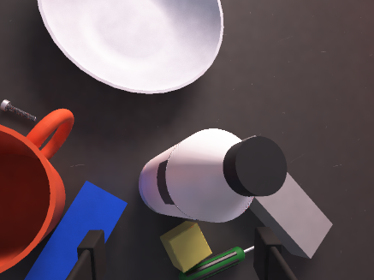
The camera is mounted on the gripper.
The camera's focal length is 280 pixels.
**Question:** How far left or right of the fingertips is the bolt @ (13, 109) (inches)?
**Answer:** left 6 in

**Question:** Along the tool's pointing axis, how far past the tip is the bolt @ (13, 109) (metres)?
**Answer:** 0.11 m

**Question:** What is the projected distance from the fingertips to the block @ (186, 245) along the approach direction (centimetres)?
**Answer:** 9 cm

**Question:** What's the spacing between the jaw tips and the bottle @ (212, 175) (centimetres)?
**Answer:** 4 cm

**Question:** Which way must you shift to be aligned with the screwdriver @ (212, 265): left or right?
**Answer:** right

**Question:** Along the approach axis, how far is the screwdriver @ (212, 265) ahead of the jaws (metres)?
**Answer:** 0.11 m

